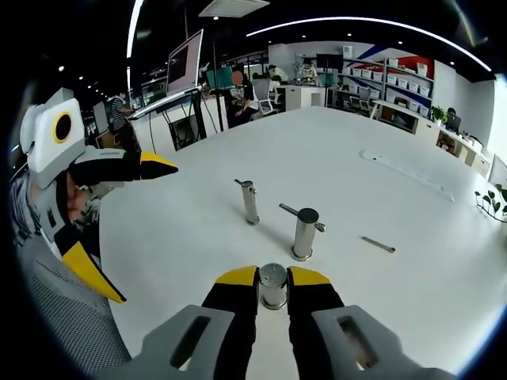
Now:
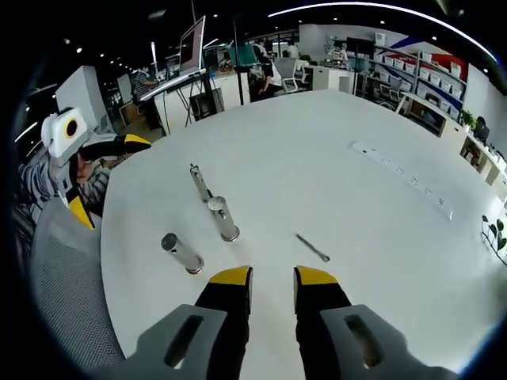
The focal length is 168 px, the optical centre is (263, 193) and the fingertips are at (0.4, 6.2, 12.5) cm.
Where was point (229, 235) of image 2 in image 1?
[302, 254]
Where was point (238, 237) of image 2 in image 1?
[312, 254]
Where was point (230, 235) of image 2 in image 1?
[303, 254]
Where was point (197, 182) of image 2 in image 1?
[248, 200]
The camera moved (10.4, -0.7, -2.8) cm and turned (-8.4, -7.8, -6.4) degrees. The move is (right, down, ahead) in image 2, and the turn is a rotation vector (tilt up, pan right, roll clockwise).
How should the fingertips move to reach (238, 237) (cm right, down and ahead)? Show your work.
Match in image 1: (312, 254)
Lens distortion: small
Without the rotation = (312, 254) rotated by (8.4, 7.8, 6.4) degrees = (329, 236)
Shift in x = 329 − 238 = 91 px
Pixels from centre = 329 − 263 = 66 px
Depth = (focal length × move right − pixels from centre × move ahead) ÷ shift = (168 × 10.4 − 66 × (-2.8)) ÷ 91 = (1747.2 − (-184.8)) ÷ 91 = 1932 ÷ 91 = 21.2 cm
Right of the camera = (x − centre x) × depth ÷ focal length = (238 − 263) × 21.2 ÷ 168 = -3.2 cm
Down from the camera = (y − centre y) × depth ÷ focal length = (237 − 193) × 21.2 ÷ 168 = 5.6 cm
From the fingertips = (right, down, depth) − fingertips = (-3.2, 5.6, 21.2) − (0.4, 6.2, 12.5) = (-3.6, -0.6, 8.7) cm
Between the fingers? no
